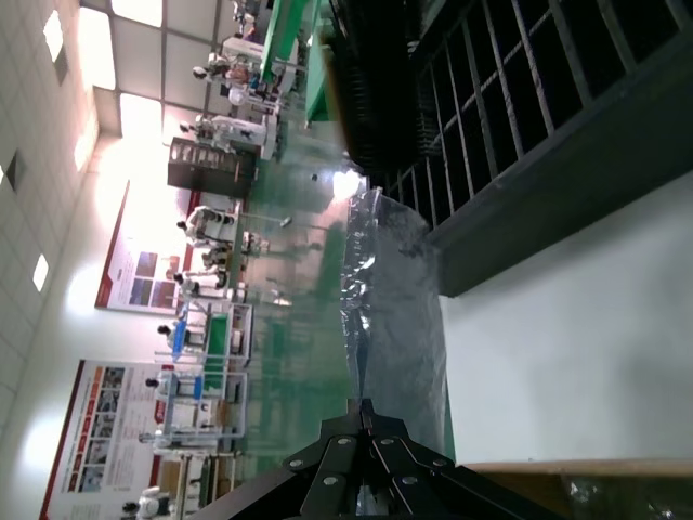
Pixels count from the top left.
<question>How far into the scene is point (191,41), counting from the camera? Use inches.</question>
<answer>269.0in</answer>
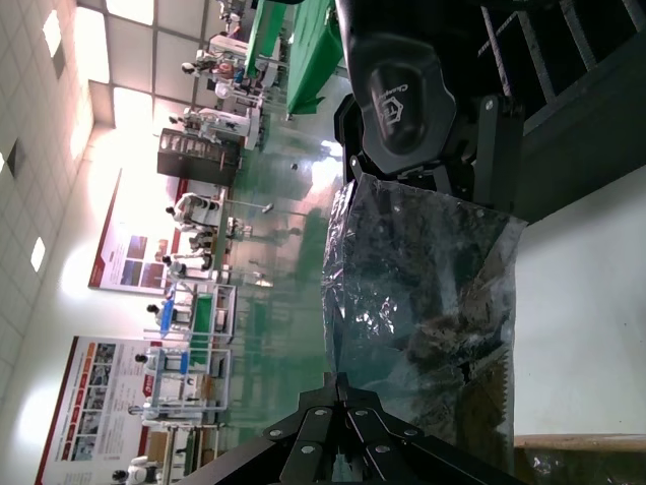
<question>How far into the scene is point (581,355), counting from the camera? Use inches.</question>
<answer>16.6in</answer>
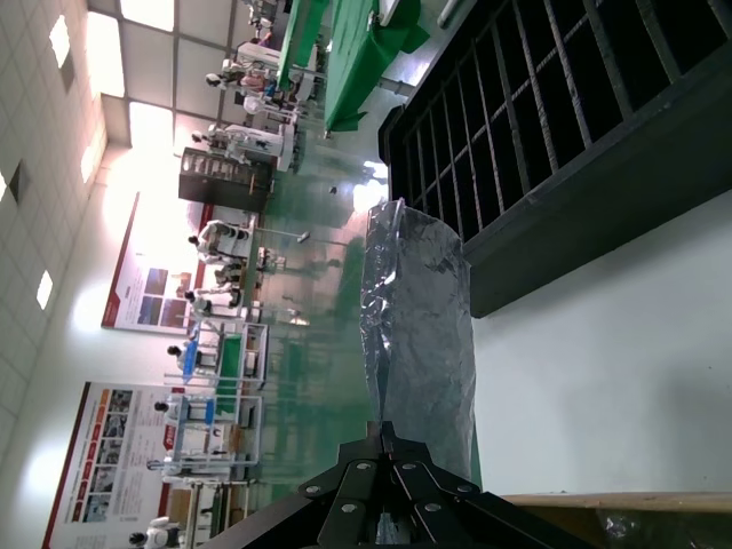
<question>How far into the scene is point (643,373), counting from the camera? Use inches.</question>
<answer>17.2in</answer>
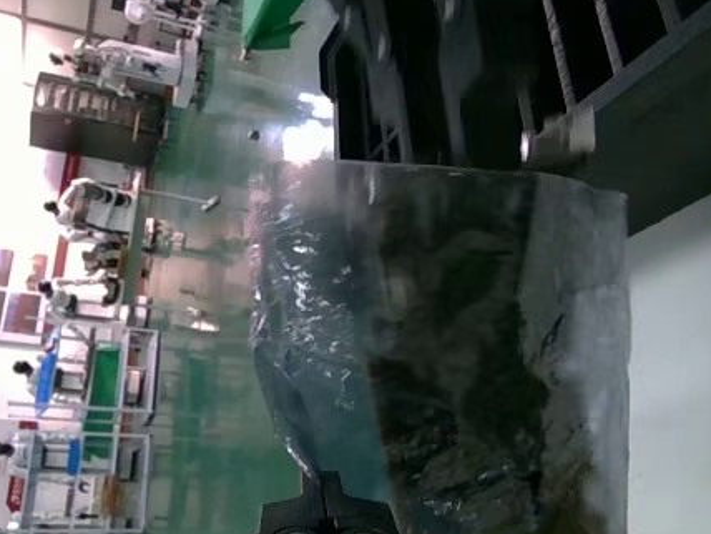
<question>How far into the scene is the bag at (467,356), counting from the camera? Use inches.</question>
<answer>8.0in</answer>
